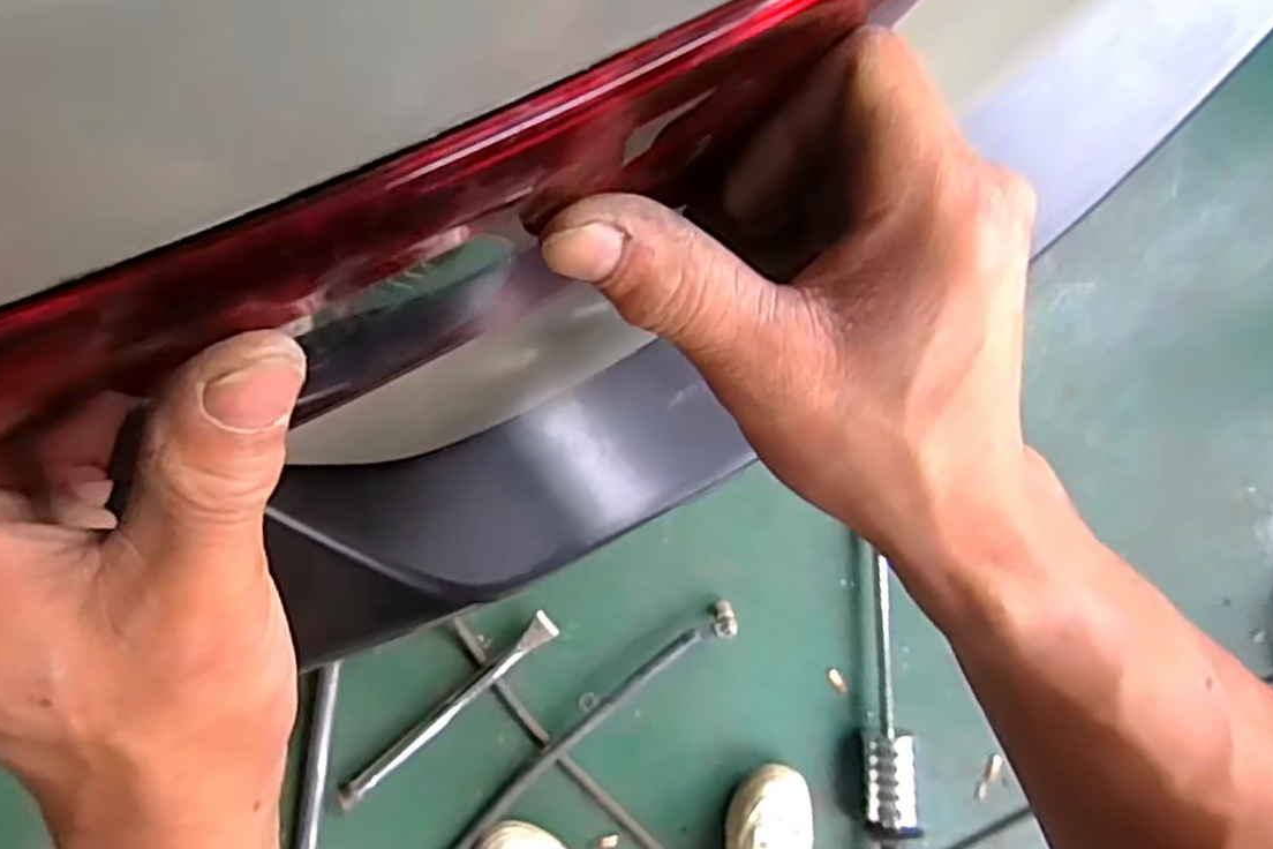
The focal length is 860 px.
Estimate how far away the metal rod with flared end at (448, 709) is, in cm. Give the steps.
Endpoints: (342, 808), (551, 620)
True span: about 33.8 cm
Apparent span = sqrt((551 - 342)^2 + (808 - 620)^2) = 281 px
Distance from the camera = focal length * true span / apparent span = 860 * 33.8 / 281 = 103.4 cm
